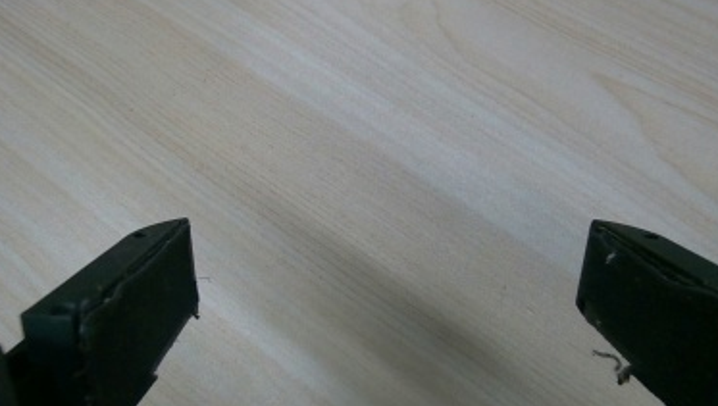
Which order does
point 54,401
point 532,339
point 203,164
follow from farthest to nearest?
point 203,164 > point 532,339 > point 54,401

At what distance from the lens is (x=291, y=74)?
16.6 cm

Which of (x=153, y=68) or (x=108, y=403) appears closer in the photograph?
(x=108, y=403)

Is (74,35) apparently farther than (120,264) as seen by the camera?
Yes

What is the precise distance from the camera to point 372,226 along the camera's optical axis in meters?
0.148

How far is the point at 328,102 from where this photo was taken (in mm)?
161

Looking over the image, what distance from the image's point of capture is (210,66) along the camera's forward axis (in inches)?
6.65

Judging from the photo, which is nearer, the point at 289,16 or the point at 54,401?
the point at 54,401

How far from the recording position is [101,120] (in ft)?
0.543

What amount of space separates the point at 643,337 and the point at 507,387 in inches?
2.68

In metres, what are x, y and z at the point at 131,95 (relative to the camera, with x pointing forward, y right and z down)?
(0.168, -0.092, -0.044)

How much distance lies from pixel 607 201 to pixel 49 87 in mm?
222

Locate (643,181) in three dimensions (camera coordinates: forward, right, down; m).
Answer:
(0.146, 0.099, -0.007)

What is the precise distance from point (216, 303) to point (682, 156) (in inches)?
6.71

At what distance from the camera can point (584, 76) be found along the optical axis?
0.518 ft

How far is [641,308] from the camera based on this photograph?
2.88 inches

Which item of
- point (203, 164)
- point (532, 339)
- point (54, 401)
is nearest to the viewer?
point (54, 401)

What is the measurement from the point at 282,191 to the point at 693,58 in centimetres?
16.0

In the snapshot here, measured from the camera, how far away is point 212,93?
16.6 cm

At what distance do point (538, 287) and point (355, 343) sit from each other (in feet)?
0.208

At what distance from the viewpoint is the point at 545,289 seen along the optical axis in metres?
0.139

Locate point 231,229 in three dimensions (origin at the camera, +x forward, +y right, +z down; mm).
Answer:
(151, -46, 10)

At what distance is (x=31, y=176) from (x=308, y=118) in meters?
0.112
